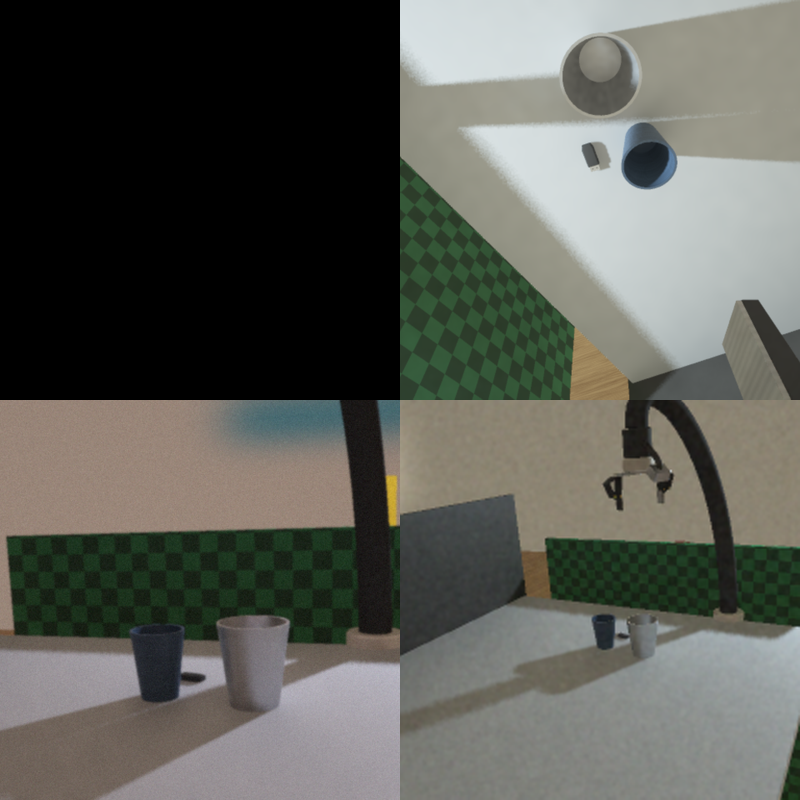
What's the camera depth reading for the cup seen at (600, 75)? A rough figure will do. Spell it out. Forty-three centimetres
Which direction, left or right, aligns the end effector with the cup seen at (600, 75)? Right
